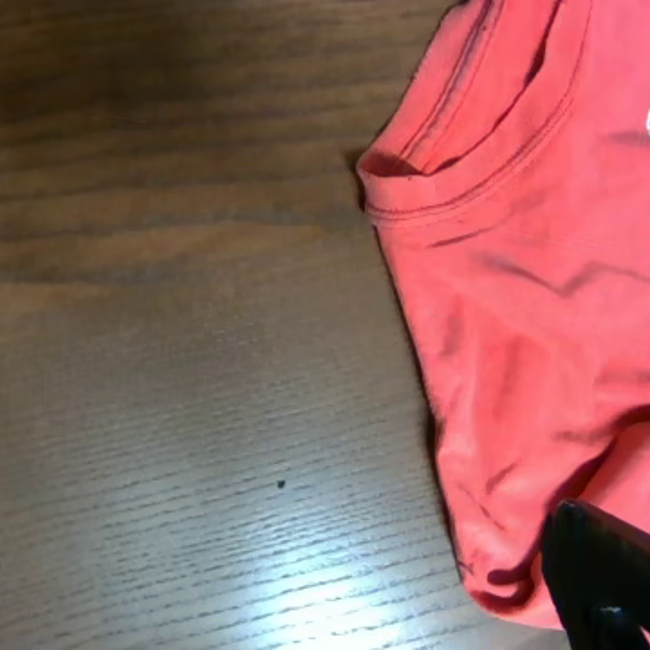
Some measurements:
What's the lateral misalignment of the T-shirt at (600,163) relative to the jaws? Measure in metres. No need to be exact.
right by 0.14 m

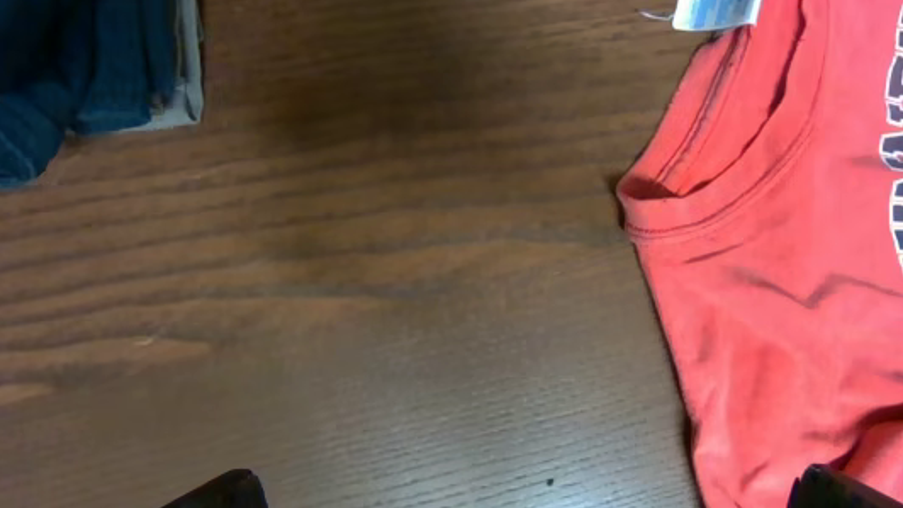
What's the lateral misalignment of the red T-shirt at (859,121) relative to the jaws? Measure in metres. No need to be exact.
right by 0.15 m

